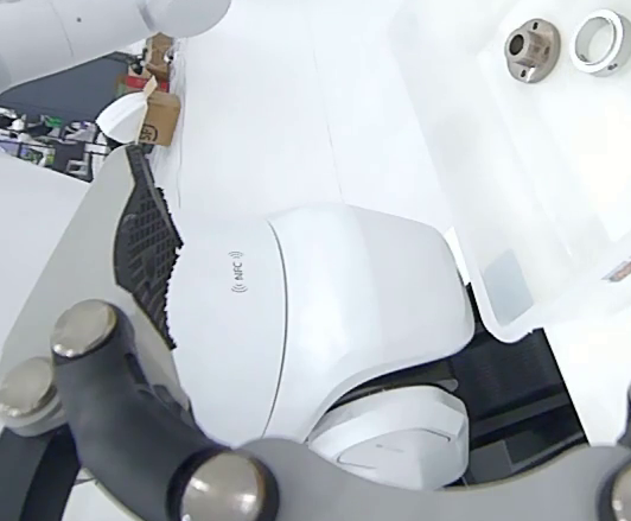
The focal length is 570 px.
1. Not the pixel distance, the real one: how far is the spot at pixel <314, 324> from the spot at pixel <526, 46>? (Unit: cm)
approx. 28.5 cm
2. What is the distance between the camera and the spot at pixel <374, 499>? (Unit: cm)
approx. 6.5 cm
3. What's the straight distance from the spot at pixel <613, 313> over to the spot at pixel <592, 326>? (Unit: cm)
approx. 2.1 cm
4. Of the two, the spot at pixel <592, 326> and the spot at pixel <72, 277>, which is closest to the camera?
the spot at pixel <72, 277>
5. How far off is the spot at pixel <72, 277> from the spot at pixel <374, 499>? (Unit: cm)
approx. 6.3 cm
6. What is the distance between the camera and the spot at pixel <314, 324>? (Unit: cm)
approx. 50.5 cm
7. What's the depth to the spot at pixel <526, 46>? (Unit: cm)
approx. 41.9 cm
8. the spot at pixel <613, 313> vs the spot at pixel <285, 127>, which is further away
the spot at pixel <285, 127>
